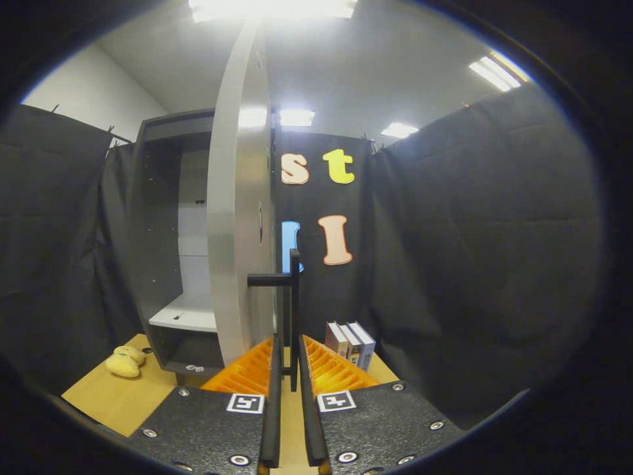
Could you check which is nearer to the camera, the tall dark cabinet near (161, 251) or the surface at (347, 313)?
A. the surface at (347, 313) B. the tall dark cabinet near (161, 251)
B.
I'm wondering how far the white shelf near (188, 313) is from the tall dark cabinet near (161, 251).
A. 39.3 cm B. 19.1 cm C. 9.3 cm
C.
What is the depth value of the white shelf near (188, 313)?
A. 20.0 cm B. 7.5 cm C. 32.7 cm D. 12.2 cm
A.
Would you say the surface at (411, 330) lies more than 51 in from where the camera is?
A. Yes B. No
B.
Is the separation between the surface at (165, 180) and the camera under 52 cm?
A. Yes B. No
A.
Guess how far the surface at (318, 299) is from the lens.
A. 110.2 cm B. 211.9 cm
A.
